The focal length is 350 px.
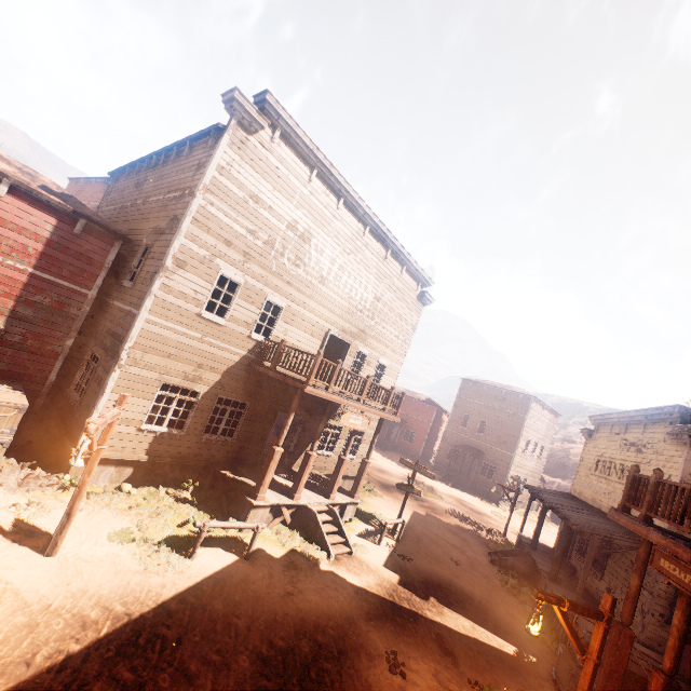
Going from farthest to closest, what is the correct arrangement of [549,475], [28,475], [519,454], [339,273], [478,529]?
[549,475]
[519,454]
[478,529]
[339,273]
[28,475]

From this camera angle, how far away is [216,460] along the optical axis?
41.1ft

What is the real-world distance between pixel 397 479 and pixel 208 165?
2450cm

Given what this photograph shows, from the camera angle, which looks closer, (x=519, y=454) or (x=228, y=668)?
(x=228, y=668)

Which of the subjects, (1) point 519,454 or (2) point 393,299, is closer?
(2) point 393,299

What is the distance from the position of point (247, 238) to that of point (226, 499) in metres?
8.77

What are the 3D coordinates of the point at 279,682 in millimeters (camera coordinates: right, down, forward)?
(-1163, 5909, 6051)

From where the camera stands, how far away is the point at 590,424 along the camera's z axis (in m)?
65.3

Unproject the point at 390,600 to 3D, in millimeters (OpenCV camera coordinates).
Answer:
(1291, 7356, 9953)

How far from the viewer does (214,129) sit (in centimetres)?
1059

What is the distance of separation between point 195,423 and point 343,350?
7404 mm

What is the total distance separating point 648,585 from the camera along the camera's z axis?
11125 mm

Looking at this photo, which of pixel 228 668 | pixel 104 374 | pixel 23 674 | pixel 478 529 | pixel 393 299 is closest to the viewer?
pixel 23 674

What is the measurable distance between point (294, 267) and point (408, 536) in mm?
12907

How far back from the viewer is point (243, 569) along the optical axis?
876 centimetres

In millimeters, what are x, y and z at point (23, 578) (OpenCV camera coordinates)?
(-5713, 4125, 6125)

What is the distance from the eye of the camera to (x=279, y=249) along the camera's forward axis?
12641 mm

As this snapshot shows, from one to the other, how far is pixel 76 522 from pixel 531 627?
9.84 m

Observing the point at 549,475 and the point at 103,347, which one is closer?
the point at 103,347

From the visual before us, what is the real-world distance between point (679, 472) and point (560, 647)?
6.90 metres

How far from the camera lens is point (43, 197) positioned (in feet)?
32.0

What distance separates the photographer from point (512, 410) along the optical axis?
3522 cm

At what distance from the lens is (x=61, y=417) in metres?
10.9
